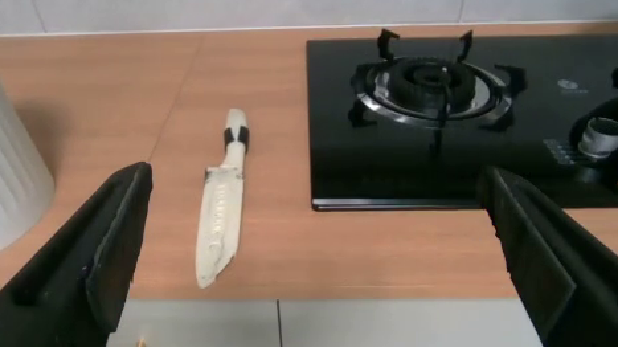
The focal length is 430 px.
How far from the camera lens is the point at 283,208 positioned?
0.443m

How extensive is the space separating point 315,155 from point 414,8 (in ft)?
1.439

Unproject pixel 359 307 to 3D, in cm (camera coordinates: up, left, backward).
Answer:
(-11.9, -4.4, -38.4)

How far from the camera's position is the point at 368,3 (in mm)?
784

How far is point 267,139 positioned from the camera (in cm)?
53.3

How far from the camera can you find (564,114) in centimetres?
57.7

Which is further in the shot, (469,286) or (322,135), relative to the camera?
(322,135)

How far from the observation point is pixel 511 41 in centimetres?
74.9

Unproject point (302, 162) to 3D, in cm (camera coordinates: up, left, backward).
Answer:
(1.2, 0.9, -50.0)

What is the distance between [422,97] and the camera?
57.6 centimetres

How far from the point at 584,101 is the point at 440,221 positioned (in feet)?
1.069

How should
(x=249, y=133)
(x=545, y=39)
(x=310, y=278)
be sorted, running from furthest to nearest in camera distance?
(x=545, y=39), (x=249, y=133), (x=310, y=278)

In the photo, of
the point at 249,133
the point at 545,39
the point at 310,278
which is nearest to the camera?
the point at 310,278

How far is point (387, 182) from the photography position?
47.2 centimetres

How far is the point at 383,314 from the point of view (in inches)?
15.47

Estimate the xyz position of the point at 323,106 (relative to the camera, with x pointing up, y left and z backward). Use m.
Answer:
(0.089, -0.018, -0.584)

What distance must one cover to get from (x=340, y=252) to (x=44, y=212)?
0.999ft

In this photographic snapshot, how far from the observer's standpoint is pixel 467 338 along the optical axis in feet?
1.431

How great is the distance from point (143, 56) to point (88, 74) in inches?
3.71

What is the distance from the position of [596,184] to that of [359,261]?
0.281 meters

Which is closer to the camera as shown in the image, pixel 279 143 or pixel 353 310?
pixel 353 310

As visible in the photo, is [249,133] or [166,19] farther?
[166,19]

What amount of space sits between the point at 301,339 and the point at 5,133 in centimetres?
33.6
